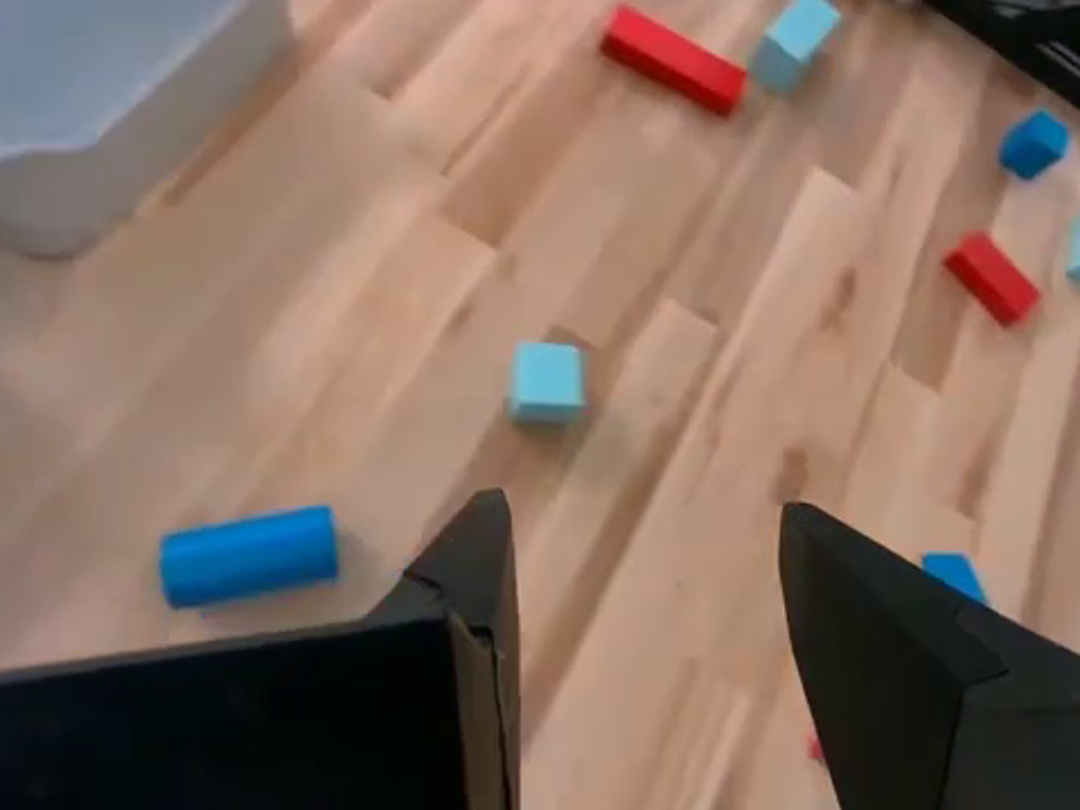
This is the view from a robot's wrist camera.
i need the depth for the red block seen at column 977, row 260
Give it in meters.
I'd estimate 0.461 meters.

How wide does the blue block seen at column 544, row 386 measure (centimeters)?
Just about 3.3 centimeters.

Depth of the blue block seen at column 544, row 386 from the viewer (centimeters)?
Estimated at 33.4 centimeters.

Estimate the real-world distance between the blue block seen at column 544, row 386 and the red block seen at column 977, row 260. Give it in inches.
11.8 inches

